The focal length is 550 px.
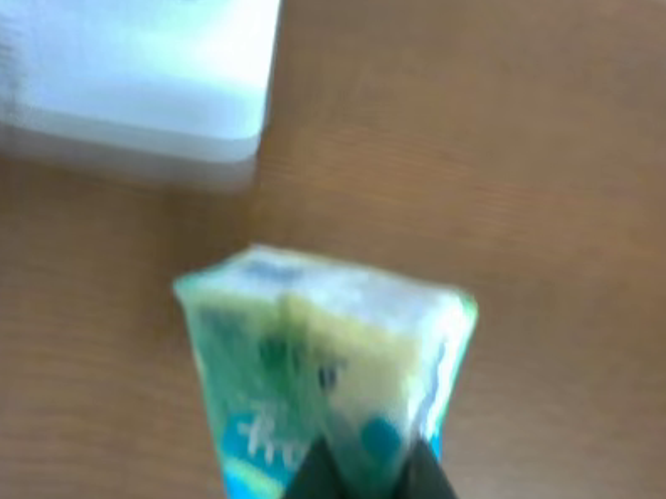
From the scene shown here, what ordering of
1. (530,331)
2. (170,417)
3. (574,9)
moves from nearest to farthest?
(170,417) → (530,331) → (574,9)

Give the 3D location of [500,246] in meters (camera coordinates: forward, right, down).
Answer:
(0.210, 0.066, -0.001)

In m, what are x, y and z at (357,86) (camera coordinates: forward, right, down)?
(0.210, 0.010, -0.062)

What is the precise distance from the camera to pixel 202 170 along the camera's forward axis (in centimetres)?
19.6

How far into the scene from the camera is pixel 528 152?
21.8cm

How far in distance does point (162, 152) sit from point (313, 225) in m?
0.059

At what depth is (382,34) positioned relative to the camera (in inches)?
8.44

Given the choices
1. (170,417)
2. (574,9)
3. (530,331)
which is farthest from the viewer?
(574,9)

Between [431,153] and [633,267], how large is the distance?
97 millimetres

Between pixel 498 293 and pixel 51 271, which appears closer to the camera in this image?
pixel 51 271

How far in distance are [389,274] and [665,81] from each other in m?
0.154

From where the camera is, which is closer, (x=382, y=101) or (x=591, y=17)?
(x=382, y=101)

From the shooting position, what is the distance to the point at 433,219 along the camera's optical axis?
0.208 m

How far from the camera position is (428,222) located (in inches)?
8.15

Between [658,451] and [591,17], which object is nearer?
[658,451]

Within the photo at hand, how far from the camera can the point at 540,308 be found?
8.25 inches

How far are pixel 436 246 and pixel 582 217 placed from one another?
65mm

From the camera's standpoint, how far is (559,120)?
0.222 m

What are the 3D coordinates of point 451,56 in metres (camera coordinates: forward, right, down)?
(0.218, 0.048, -0.077)

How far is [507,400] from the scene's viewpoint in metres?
0.202

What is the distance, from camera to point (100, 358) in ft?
0.599

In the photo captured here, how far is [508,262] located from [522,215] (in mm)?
20

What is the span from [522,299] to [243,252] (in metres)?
0.108
